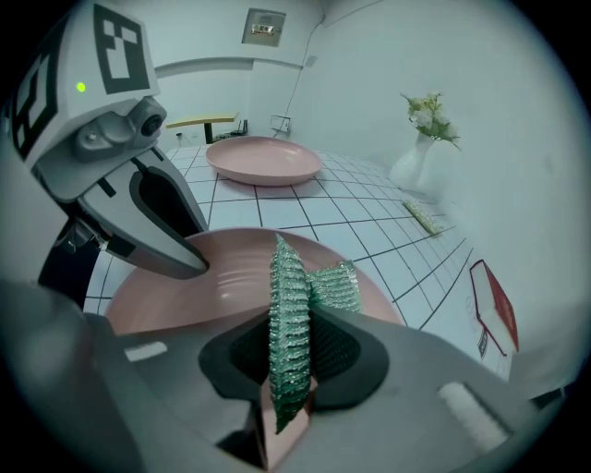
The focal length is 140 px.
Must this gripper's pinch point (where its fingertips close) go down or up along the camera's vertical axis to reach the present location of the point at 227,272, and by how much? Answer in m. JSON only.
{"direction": "up", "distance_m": 0.021}

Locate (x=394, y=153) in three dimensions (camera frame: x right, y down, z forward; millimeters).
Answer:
(580, -486, 638)

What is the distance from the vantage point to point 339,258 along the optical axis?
0.450ft

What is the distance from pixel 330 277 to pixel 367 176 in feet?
1.294

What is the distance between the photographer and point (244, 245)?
0.119 meters

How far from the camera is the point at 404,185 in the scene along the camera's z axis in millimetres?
385

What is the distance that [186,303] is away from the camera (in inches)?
3.65

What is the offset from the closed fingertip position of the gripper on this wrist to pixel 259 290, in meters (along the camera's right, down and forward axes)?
(-0.024, -0.006, 0.010)

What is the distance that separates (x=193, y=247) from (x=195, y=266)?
0.015 meters

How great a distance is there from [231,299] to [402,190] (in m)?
0.560

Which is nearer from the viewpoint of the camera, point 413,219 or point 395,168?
point 413,219

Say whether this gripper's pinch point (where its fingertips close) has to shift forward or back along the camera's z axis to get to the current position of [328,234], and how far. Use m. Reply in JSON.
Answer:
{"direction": "forward", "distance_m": 0.083}

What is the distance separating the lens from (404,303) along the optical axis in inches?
5.56

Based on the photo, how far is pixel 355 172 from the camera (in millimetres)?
384

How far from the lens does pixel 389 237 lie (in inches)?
8.49

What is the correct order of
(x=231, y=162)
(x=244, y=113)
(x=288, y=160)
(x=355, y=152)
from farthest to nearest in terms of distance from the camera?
(x=244, y=113) → (x=355, y=152) → (x=288, y=160) → (x=231, y=162)

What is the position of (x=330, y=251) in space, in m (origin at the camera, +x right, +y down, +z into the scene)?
(0.035, 0.014, 0.137)

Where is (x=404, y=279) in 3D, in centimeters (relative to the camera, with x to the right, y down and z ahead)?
(15.7, 6.0, 16.5)

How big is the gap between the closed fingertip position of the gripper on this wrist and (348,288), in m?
0.061

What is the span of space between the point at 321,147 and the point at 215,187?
145.6 cm

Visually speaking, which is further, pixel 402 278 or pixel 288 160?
pixel 288 160

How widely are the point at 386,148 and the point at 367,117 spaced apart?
30.1 centimetres

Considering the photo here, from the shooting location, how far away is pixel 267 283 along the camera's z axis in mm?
121

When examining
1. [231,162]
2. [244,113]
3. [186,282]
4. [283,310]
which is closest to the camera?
[283,310]

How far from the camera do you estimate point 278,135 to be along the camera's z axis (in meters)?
1.878

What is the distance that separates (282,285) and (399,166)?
1.759ft
